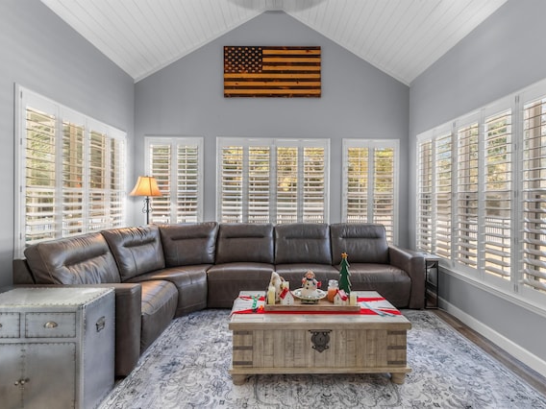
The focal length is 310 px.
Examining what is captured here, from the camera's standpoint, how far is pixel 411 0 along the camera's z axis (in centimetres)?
333

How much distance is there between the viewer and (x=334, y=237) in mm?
4369

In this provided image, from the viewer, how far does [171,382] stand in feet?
7.49

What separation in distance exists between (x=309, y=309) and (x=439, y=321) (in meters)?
1.91

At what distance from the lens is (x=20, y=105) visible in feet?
8.71

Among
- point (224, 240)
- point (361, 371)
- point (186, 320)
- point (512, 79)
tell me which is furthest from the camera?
point (224, 240)

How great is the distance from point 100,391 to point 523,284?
131 inches

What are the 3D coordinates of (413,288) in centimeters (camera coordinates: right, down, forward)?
(170, 101, 368)

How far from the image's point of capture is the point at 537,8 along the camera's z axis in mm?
2446

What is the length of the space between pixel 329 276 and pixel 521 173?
2126 millimetres

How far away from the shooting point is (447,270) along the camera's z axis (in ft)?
12.2

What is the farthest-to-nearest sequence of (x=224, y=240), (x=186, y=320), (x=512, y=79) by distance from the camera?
(x=224, y=240) → (x=186, y=320) → (x=512, y=79)

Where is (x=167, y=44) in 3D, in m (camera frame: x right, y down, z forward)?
(-1.49, -2.27, 4.40)

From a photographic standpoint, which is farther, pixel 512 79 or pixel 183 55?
pixel 183 55

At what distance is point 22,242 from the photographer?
2.68m

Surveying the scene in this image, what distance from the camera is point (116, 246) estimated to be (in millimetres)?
3360

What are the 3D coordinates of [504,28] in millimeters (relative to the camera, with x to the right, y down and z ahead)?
(2137, -1629, 2811)

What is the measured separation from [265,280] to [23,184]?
2545 mm

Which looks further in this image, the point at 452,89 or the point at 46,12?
the point at 452,89

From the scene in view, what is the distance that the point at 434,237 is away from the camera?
4.03 m

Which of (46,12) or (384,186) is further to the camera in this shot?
(384,186)

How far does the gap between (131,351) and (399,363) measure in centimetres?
199

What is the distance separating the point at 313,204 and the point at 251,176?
1073mm
